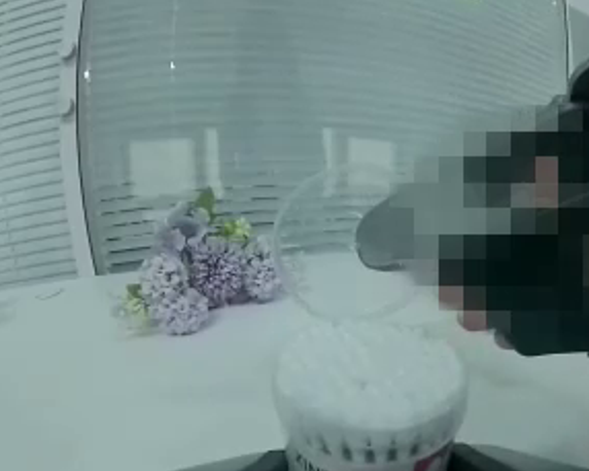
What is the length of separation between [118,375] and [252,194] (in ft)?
1.271

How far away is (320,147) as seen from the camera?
0.553 metres

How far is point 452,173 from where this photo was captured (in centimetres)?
10.2

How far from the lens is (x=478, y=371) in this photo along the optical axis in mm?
170

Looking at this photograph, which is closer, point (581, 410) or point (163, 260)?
point (581, 410)

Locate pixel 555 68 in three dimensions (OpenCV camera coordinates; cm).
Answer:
(61.4, -46.1, 59.5)

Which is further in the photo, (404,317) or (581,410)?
(404,317)

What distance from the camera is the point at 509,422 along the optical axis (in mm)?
119

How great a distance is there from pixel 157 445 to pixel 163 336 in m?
0.137

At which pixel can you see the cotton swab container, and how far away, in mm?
(367, 412), 63 mm

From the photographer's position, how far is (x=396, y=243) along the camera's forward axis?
0.401ft

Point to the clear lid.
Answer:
(322,239)

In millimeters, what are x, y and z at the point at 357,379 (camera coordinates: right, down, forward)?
(13, 32, 63)

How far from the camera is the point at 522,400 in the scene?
13.3 cm

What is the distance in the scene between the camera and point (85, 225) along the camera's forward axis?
19.59 inches

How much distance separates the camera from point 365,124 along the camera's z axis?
21.96 inches

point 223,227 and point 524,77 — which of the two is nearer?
point 223,227

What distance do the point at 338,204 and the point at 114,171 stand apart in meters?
0.384

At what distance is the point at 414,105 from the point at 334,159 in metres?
0.192
